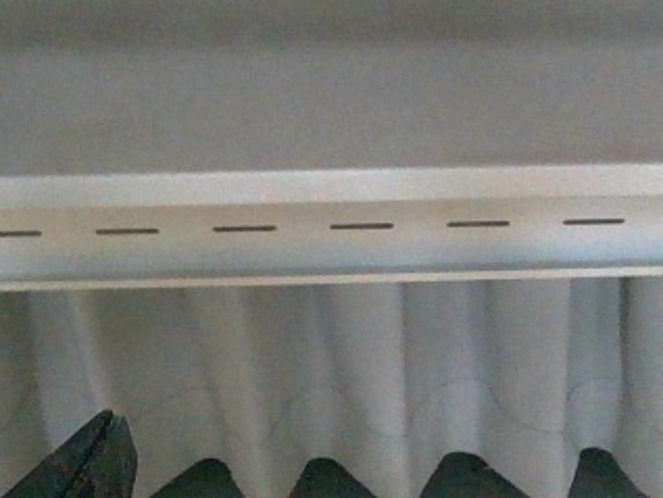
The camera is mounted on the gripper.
Please tell me the depth of pixel (324, 338) as seen from the camera. [mm]
823 mm
please estimate depth for pixel (513, 311)
[mm]
755 mm
Work out how far pixel (36, 386) is from the camera's viewpoint. [mm]
846 mm
Report the depth value at pixel (42, 369). [mm]
848 mm
Measure the straight-line distance from pixel (420, 482) to pixel (513, 311). [mm]
181 mm
does pixel (420, 482) sit further than 1000 mm away from the lens
Return a boolean.
false
